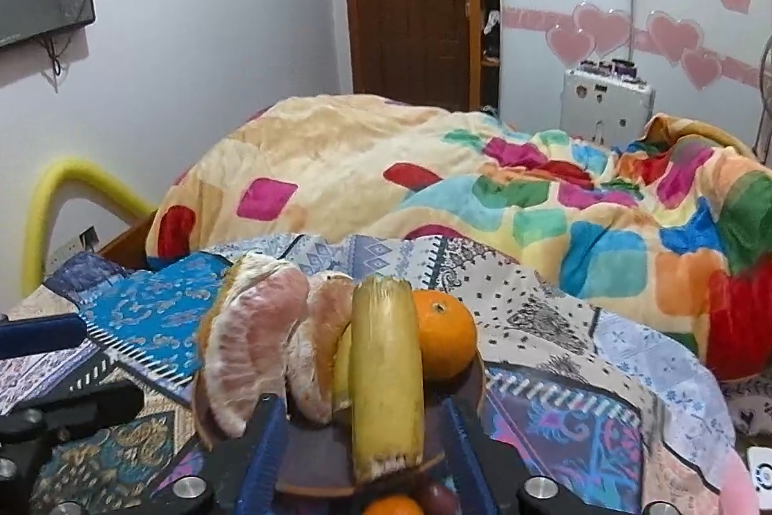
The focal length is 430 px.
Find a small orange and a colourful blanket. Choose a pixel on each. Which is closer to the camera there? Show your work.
Small orange: at (448, 330), depth ≈ 25.7 cm
Colourful blanket: at (670, 230), depth ≈ 53.3 cm
Depths: 25.7 < 53.3
Answer: small orange
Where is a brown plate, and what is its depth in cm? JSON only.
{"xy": [317, 457], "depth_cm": 24.0}
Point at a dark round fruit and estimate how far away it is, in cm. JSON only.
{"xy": [432, 495], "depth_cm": 20.8}
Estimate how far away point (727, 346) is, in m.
0.37
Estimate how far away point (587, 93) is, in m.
1.31
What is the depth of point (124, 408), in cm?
14.2
